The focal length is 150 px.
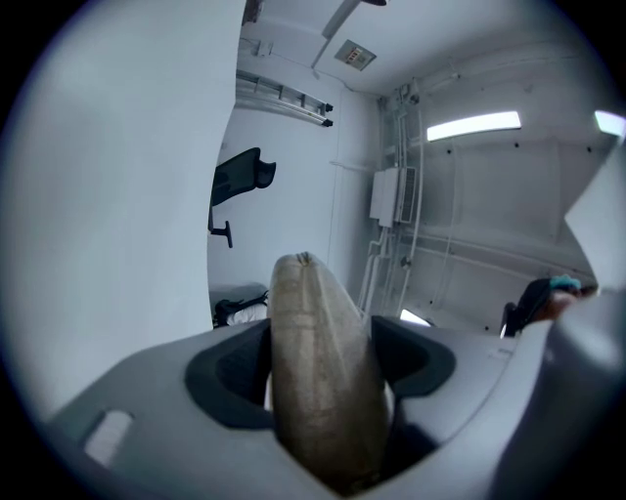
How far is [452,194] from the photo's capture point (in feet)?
5.49

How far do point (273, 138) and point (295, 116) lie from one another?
0.51 meters

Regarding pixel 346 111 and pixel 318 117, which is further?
pixel 346 111

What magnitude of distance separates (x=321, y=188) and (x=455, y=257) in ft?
7.38

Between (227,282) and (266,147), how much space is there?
1.98 m

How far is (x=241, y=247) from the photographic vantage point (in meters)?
1.90

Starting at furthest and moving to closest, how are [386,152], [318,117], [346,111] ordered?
[386,152] → [346,111] → [318,117]

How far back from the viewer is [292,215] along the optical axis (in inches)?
83.72

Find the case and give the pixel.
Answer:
[317,323]

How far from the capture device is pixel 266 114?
62.55 inches

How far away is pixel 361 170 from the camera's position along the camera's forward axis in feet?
8.00

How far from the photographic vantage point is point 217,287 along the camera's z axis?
1826 mm

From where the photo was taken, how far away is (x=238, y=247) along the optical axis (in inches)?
74.07

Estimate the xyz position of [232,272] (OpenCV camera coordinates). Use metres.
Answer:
(-1.243, 0.366, 1.897)

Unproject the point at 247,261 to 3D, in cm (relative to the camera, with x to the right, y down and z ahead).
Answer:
(-102.2, 19.9, 196.7)

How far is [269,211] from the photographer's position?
1.97 metres

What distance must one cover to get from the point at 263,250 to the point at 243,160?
137.3cm

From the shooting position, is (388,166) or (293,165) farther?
(388,166)
